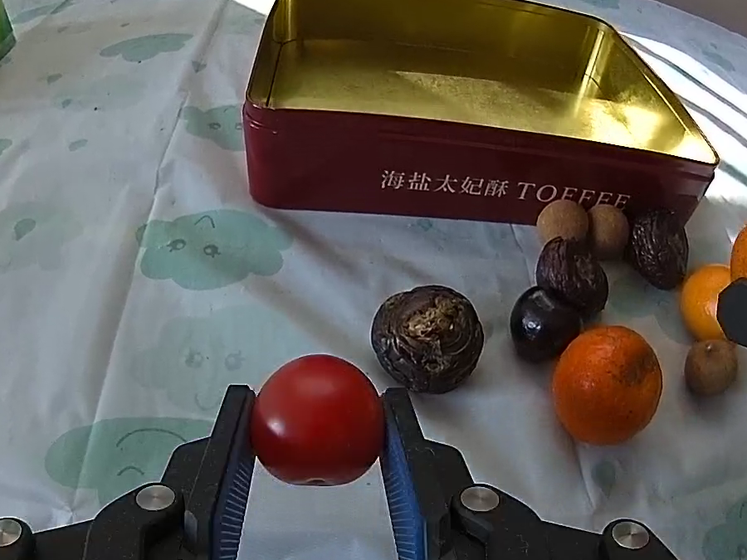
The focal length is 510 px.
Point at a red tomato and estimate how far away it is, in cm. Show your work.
Pixel: (319, 423)
Edge pixels: (251, 419), (383, 419)
Size in pixels = 383 − 251 = 132 px
Real size ≈ 2.8 cm
Depth = focal length × real size / size in pixels = 510 × 2.8 / 132 = 10.8 cm
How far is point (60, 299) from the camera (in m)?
0.191
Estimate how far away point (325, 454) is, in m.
0.099
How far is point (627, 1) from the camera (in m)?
0.478
